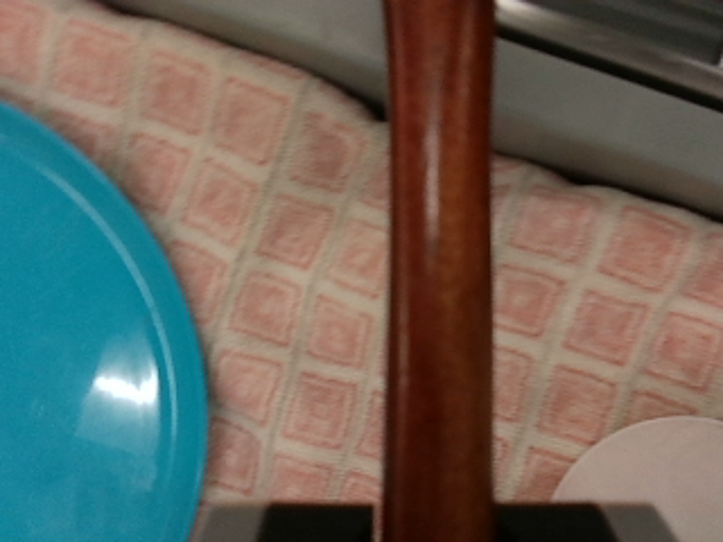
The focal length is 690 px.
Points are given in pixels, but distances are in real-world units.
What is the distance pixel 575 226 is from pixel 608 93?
33 mm

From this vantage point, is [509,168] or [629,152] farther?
[509,168]

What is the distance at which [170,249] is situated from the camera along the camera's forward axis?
183 millimetres

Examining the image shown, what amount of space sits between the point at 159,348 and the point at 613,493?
12.4 centimetres

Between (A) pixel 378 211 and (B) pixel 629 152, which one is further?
(A) pixel 378 211

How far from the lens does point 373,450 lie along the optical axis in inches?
7.36

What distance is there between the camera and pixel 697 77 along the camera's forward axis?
0.152 m

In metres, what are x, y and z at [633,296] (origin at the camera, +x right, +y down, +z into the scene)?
(0.065, 0.007, 0.173)

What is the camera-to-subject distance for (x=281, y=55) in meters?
0.169

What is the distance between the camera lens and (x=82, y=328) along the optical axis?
0.184 metres

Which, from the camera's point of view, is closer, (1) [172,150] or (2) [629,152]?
(2) [629,152]

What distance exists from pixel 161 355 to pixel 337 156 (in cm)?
6.9

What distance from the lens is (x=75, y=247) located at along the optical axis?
0.183 m

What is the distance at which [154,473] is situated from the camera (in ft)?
0.607

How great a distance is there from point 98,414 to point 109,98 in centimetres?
8.3

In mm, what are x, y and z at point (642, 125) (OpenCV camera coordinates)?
(59, -32, 153)

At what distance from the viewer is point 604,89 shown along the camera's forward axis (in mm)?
153

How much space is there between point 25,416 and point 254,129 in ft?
0.325

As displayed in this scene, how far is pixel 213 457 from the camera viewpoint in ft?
0.625

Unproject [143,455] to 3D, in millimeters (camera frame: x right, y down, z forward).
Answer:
(-61, 49, 185)

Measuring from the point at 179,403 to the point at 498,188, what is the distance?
100 mm
